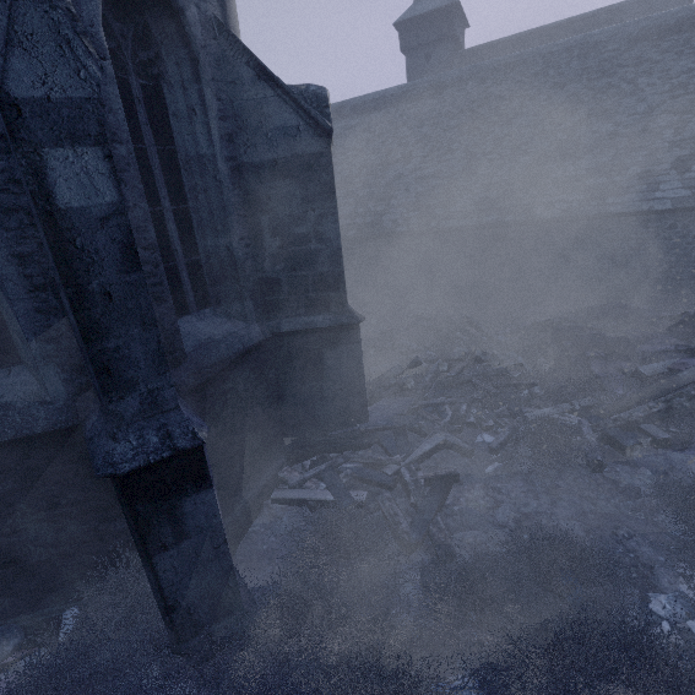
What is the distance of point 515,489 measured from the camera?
5387 mm

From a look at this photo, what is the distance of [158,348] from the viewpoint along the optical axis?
2.91 metres

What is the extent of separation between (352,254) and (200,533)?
1361cm

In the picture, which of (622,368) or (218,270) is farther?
(622,368)

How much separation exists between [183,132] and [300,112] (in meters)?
1.49

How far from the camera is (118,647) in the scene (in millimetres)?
3353

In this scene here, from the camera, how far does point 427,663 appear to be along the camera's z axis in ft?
10.5

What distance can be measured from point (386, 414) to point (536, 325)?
609 cm

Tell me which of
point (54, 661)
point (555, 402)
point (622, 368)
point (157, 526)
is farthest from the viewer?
point (622, 368)

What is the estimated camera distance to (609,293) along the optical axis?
495 inches

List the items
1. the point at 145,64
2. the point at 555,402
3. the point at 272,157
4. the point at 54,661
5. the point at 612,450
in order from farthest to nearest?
the point at 555,402, the point at 612,450, the point at 272,157, the point at 145,64, the point at 54,661

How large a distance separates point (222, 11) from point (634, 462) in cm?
808

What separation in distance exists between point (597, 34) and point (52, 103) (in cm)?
2015

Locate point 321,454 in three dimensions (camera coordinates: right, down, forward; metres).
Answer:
(-0.43, 1.75, 6.39)

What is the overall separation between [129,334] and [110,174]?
1.06 m

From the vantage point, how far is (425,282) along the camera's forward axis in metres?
14.9

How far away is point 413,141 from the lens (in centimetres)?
1662

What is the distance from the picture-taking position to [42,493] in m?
3.54

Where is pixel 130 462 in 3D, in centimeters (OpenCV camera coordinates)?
(-157, 83, 277)

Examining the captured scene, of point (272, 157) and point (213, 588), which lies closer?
point (213, 588)

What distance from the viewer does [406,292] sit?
15.3 m

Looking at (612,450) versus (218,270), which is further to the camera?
(612,450)

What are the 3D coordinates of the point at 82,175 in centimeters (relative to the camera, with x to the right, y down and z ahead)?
(-167, -108, 242)
